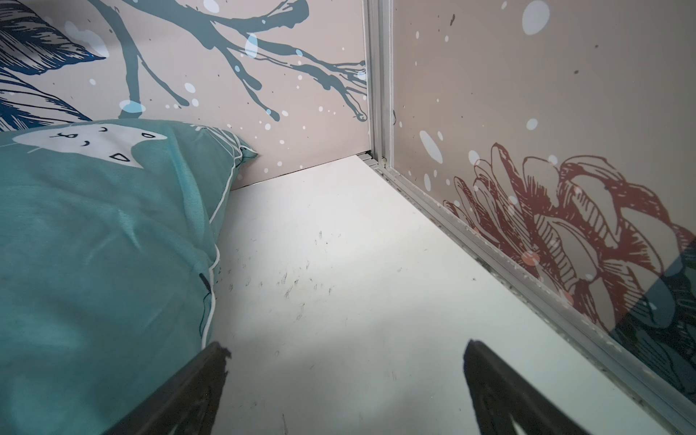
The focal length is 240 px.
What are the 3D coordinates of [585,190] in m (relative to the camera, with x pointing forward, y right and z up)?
(0.226, 0.223, 0.022)

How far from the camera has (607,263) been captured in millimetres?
220

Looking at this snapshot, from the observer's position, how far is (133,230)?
0.460ft

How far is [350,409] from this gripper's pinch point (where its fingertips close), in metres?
0.109

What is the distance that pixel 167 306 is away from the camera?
0.414ft

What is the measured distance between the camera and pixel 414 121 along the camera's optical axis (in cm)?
42.8

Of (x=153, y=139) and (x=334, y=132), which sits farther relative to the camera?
(x=334, y=132)

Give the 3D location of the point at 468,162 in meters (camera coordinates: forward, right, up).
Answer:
(0.343, 0.172, 0.070)

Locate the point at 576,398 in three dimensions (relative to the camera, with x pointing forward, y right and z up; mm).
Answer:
(164, 155, -115)

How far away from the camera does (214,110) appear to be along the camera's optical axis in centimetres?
41.8

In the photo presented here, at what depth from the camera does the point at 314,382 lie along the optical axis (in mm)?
188

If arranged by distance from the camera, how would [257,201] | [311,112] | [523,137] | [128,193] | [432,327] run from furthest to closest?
[311,112] → [257,201] → [523,137] → [432,327] → [128,193]

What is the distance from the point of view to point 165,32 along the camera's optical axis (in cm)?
36.1

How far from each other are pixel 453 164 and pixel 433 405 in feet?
0.974

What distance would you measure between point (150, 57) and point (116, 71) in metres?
0.052

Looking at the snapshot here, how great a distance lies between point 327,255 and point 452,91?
274mm

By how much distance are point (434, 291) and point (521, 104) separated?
0.209 metres

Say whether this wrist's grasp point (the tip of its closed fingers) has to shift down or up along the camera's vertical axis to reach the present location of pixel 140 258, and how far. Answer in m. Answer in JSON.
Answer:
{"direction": "up", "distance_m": 0.029}

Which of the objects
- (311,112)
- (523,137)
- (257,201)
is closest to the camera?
(523,137)

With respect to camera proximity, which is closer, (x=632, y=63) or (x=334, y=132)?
(x=632, y=63)

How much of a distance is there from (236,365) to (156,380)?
0.370 feet

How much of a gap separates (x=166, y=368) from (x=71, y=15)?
1.540ft

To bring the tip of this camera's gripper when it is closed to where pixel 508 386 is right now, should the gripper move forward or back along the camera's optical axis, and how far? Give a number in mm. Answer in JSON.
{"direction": "back", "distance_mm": 24}

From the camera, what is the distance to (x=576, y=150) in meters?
0.229

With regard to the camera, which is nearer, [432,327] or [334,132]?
[432,327]

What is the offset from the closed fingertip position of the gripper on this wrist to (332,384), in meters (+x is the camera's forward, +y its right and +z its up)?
(0.090, -0.010, -0.069)

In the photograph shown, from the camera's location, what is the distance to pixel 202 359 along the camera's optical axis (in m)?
0.081
